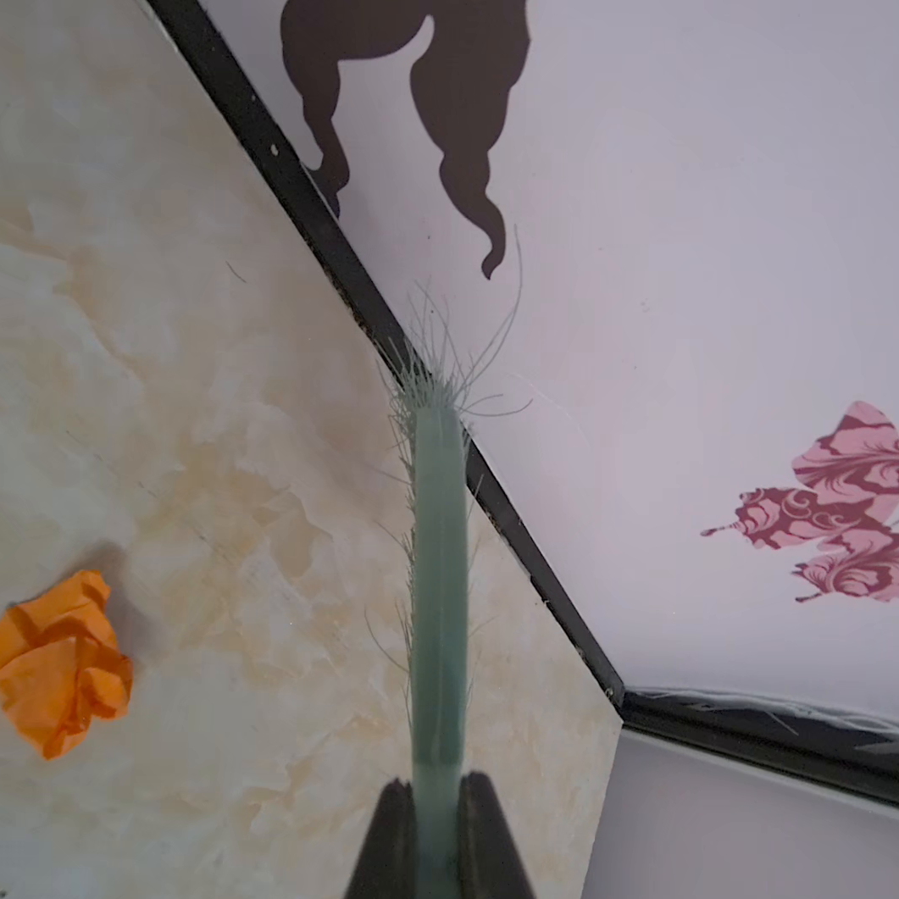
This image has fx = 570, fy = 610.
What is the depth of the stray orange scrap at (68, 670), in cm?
17.1
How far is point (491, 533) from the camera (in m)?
0.380
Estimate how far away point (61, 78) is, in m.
0.186
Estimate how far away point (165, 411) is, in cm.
21.3
